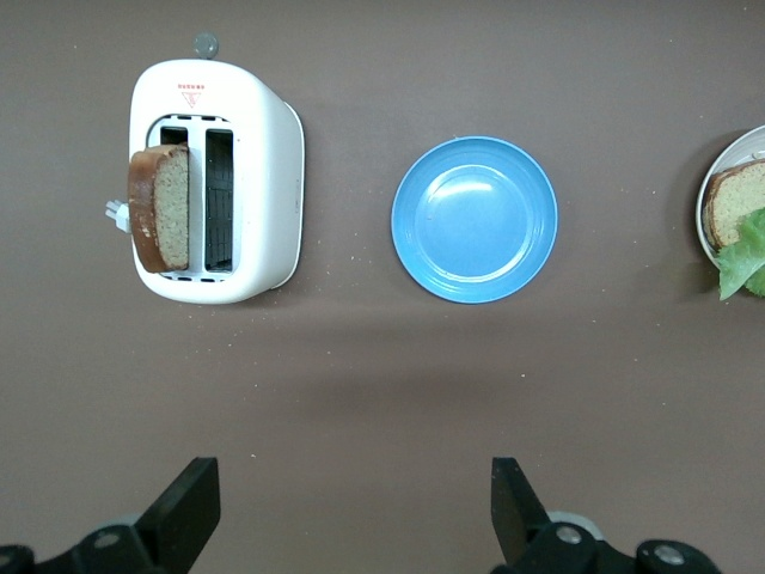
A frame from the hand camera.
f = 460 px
Would the toaster @ x=243, y=136 remain out ahead of the end effector after it moves 70 centimeters forward? Reply YES or NO.
NO
Would the slice @ x=158, y=176 remain out ahead of the end effector after it moves 30 centimeters forward? Reply YES or NO.
NO
What's the horizontal offset of the toaster @ x=243, y=136 from the tool tip in this view?
left: 11.9 centimeters
